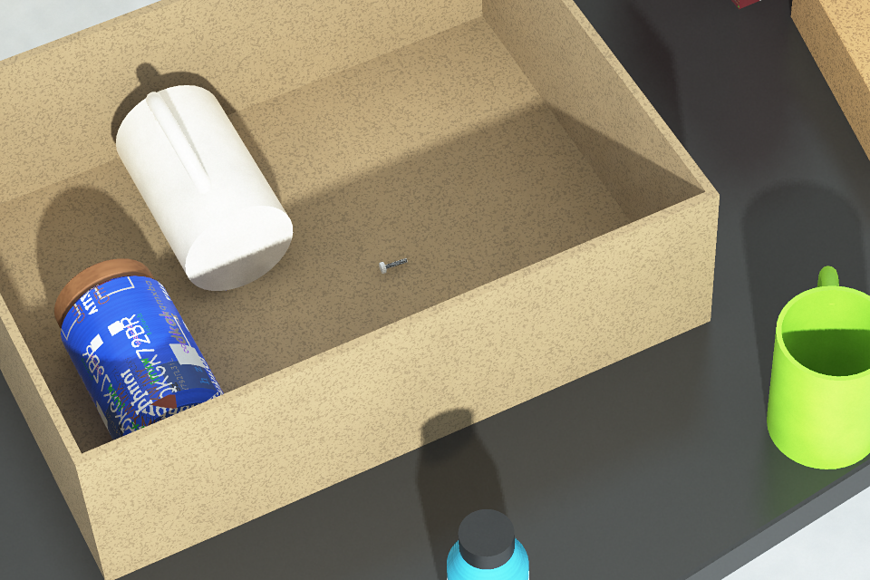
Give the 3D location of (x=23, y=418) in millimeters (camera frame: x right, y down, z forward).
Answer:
(-248, 77, 1574)

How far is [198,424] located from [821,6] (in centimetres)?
52.4

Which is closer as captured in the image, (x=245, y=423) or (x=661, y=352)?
(x=245, y=423)

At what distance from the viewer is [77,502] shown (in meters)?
1.474

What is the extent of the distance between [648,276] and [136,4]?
1.456 metres

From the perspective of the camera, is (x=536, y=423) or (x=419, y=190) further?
(x=419, y=190)

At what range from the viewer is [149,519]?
1474 mm

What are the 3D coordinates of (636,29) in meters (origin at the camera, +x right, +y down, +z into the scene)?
(0.135, -0.175, 1.752)

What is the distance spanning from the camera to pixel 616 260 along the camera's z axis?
4.936ft

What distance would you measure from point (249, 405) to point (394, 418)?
11.0 centimetres

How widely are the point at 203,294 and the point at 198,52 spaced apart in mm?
158

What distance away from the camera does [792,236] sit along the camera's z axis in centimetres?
163.8

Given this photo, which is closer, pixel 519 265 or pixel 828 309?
pixel 828 309

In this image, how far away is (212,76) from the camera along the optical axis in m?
1.681

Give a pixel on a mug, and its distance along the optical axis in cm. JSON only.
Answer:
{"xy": [203, 188], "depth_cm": 157.6}

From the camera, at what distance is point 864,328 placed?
1515 mm

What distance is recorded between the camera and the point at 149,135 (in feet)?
5.310

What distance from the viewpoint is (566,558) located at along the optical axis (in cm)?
149.8
